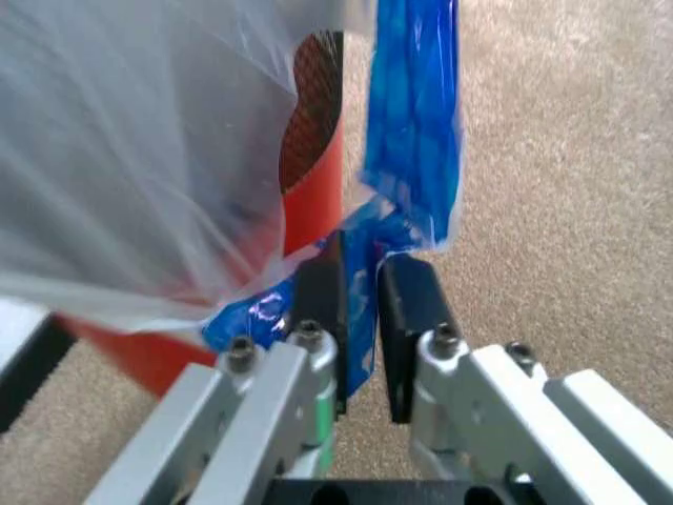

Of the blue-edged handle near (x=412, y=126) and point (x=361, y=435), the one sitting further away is point (x=361, y=435).
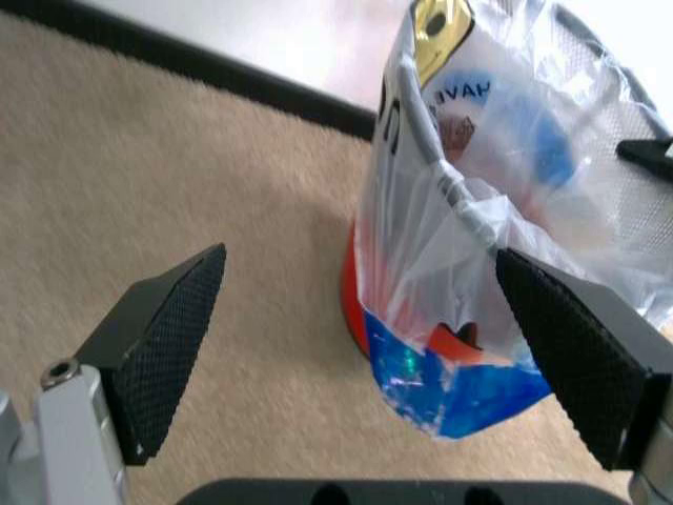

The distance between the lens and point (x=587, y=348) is 80 mm.
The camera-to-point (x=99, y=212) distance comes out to 426 mm.
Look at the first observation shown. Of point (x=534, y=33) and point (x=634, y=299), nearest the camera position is point (x=634, y=299).
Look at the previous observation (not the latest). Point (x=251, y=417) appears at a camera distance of 67 mm.
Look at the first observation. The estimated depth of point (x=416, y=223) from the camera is 127 mm.
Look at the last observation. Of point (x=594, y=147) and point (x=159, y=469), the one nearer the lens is point (x=594, y=147).
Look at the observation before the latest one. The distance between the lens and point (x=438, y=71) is 108 mm.
